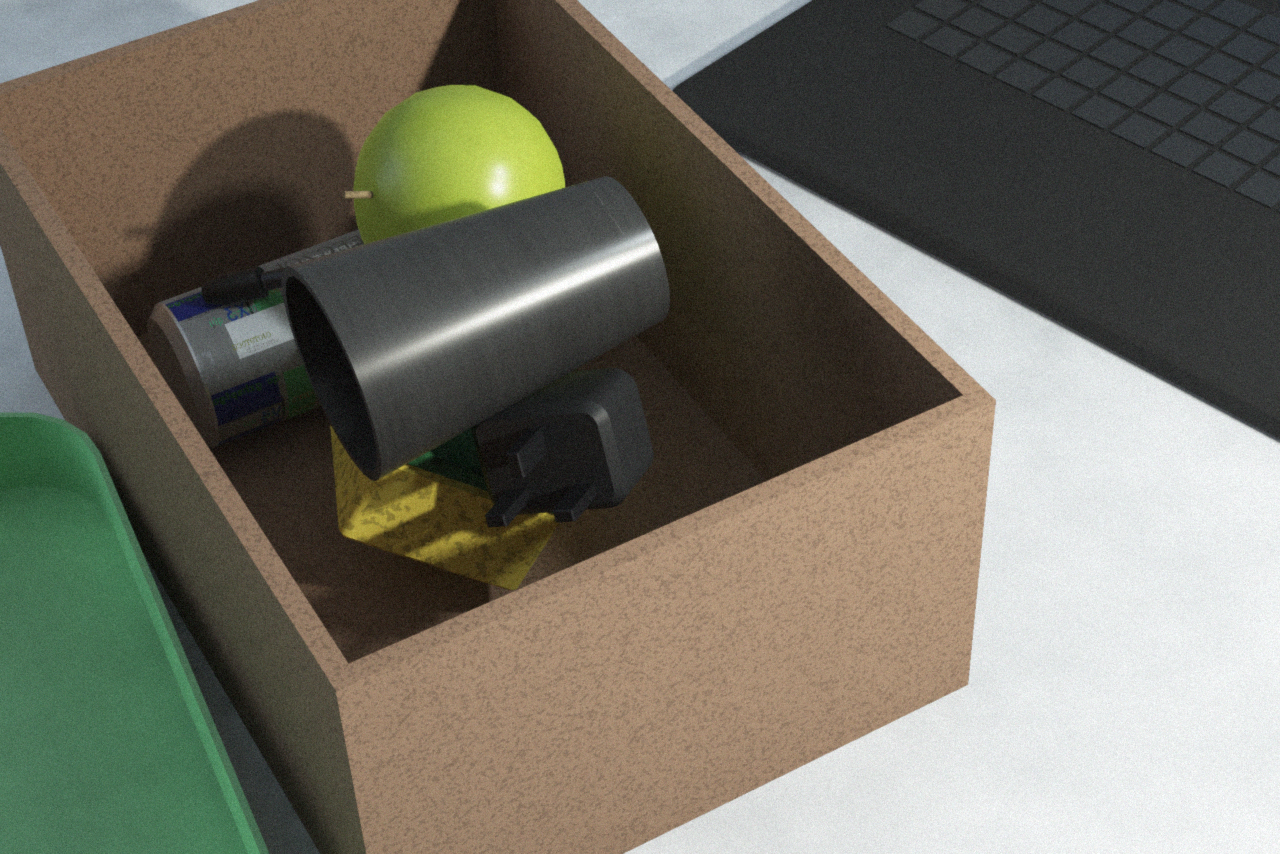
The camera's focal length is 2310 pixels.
Tell me the distance from the viewpoint to the plug near column 565, row 448. Use cm. Leave out the unit. 67.8
Looking at this photo, what's the depth of point column 288, row 350? Use cm. Leave out the unit. 78.0
What's the depth of the cup near column 470, row 315 in this frame? Use cm. Leave out the unit. 64.4
Depth-wise, how much farther is point column 1135, row 30 than point column 940, row 637? Use cm. Leave out the unit. 26.3
